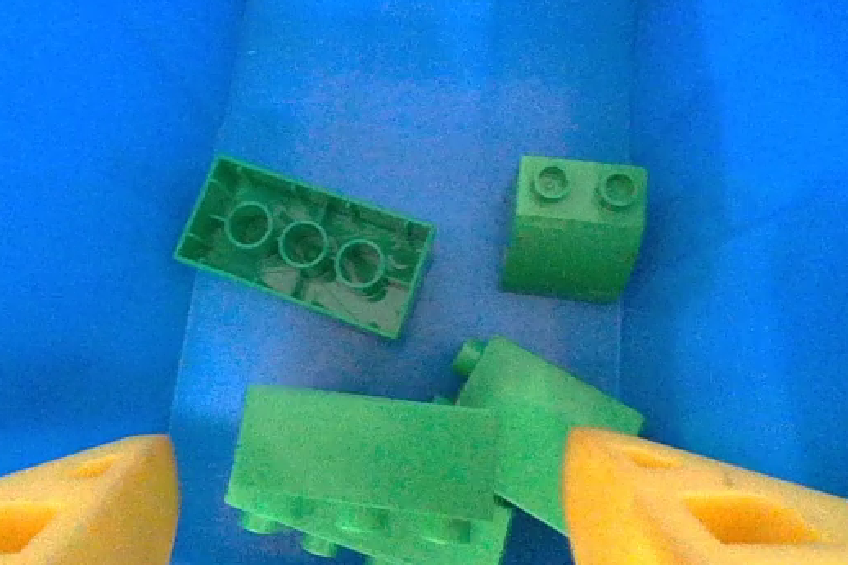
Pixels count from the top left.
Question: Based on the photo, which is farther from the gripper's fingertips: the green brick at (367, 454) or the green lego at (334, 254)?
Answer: The green lego.

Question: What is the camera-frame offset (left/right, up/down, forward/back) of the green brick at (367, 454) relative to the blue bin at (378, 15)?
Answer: 0.4 cm to the left, 11.5 cm down and 7.3 cm back.

